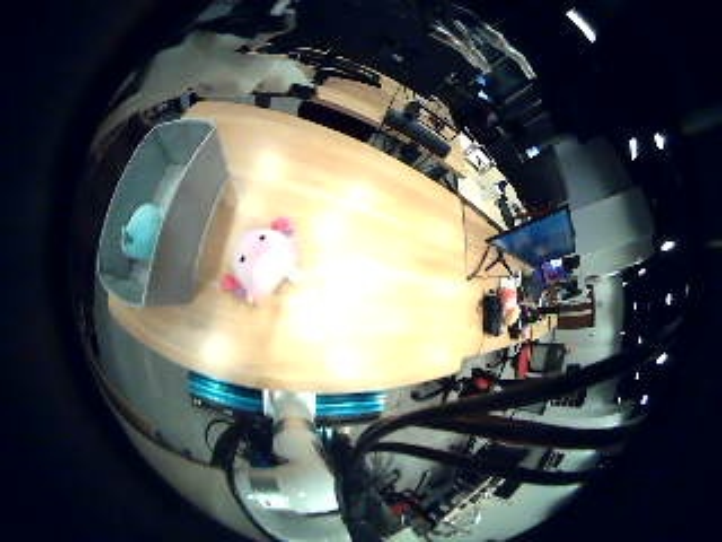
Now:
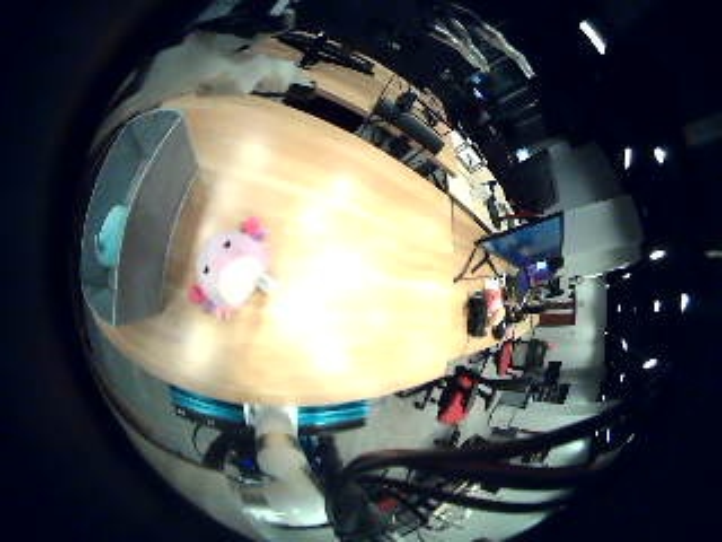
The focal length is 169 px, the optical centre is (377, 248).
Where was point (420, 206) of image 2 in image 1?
[432, 207]
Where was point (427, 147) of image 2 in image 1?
[435, 152]
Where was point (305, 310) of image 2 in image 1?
[328, 301]
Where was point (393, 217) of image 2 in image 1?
[407, 218]
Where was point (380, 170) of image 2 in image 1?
[393, 175]
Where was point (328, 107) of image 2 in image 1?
[341, 119]
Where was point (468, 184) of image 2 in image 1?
[478, 184]
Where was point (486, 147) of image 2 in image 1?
[494, 148]
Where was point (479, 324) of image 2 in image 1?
[494, 321]
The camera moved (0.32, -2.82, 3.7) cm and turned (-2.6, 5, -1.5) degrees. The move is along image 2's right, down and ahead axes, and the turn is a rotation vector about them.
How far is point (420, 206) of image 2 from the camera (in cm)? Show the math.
Match in image 1: (432, 207)
Lens distortion: small
With the camera's turn undone = (432, 207) rotated by (2.6, -5, 1.5) degrees = (418, 201)
Disparity in y = 201 − 206 = -5 px, too small to triangulate
Estimated depth ≈ 58.3 cm
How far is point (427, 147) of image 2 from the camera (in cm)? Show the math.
Match in image 1: (435, 152)
Lens distortion: too large to triangulate
Estimated depth ≈ 55.7 cm
